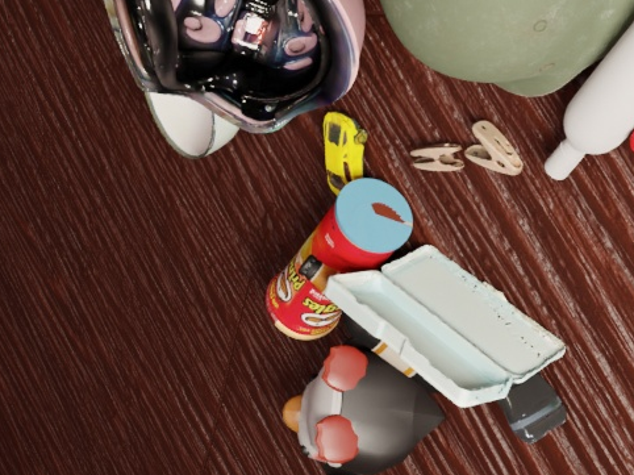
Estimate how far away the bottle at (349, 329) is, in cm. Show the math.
Opposite edges: (318, 275), (409, 378)
Physical size parallel to the image plane ≈ 13.5 cm
Size in the image = sqrt((409 - 318)^2 + (378 - 275)^2) = 137 px
Focal length ≈ 1210 px
Depth = focal length * physical size / size in the image = 1210 * 13.5 / 137 = 119.2 cm
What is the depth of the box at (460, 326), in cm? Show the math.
Opposite edges: (329, 277), (506, 397)
Physical size parallel to the image plane ≈ 19.6 cm
Size in the image = sqrt((506 - 329)^2 + (397 - 277)^2) = 214 px
Depth = focal length * physical size / size in the image = 1210 * 19.6 / 214 = 110.8 cm
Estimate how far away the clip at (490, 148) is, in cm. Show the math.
Opposite edges: (467, 147), (522, 172)
Physical size parallel to the image plane ≈ 5.3 cm
Size in the image = sqrt((522 - 467)^2 + (172 - 147)^2) = 60 px
Depth = focal length * physical size / size in the image = 1210 * 5.3 / 60 = 106.9 cm
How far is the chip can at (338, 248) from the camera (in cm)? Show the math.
Opposite edges: (395, 188), (284, 335)
Physical size parallel to the image plane ≈ 19.2 cm
Size in the image = sqrt((395 - 284)^2 + (335 - 188)^2) = 184 px
Depth = focal length * physical size / size in the image = 1210 * 19.2 / 184 = 126.3 cm
